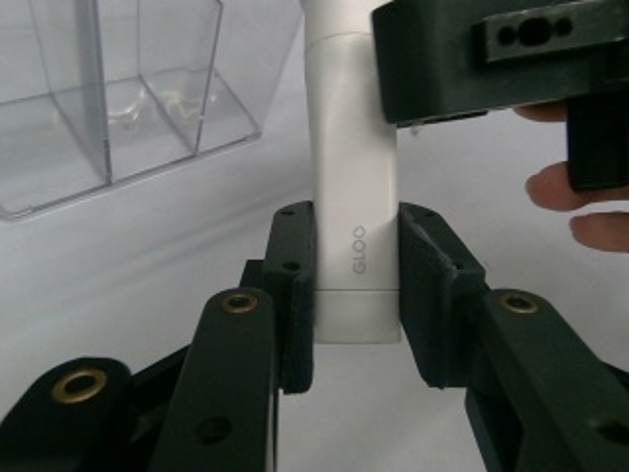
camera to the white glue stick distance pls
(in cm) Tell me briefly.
About 8.9 cm from the camera.
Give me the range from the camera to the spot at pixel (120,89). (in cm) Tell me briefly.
About 14.9 cm from the camera.
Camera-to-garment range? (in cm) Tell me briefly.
I can't spot any garment.
